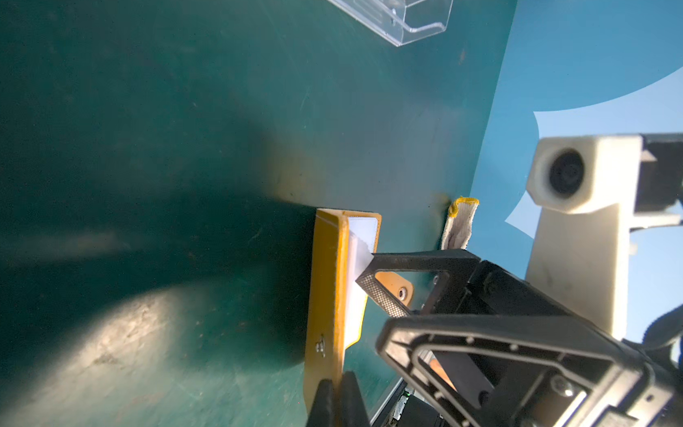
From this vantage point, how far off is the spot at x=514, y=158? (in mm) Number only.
605
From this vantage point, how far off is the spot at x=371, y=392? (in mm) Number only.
325
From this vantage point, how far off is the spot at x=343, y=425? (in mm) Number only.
68
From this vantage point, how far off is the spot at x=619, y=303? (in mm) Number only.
110
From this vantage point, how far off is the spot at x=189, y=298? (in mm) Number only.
101
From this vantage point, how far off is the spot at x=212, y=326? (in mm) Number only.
112
